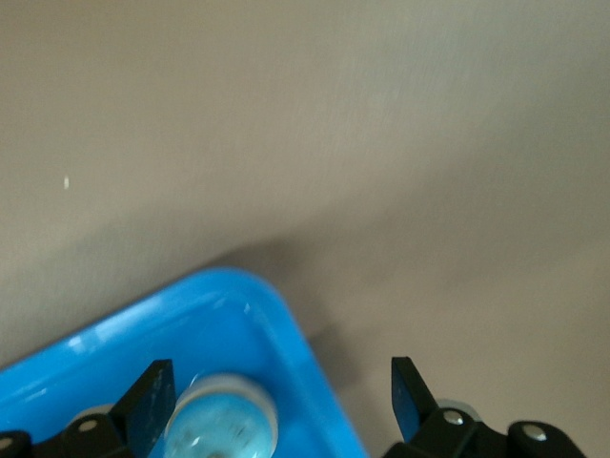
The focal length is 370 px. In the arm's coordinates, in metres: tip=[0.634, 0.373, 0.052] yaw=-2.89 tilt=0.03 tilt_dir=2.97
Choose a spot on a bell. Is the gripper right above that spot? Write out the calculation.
Bell: pixel (222, 420)
Spot straight below the gripper: (284, 340)
Offset right in the image ~ -0.034 m
Offset up in the image ~ -0.043 m
Image right, in the arm's axes = (cos(yaw), sin(yaw)) = (cos(-2.89), sin(-2.89)) = (-0.969, -0.249)
Image up, in the arm's axes = (-sin(yaw), cos(yaw)) = (0.249, -0.969)
Move = offset right * image right + offset up * image up = -0.034 * (-0.969, -0.249) + (-0.043) * (0.249, -0.969) = (0.022, 0.050) m
New position = tip + move = (0.634, 0.373) + (0.022, 0.050) = (0.656, 0.423) m
Distance to move = sqrt(0.022**2 + 0.050**2) = 0.055 m
Lined up (within 0.02 m)? 0.055 >= 0.02, so no
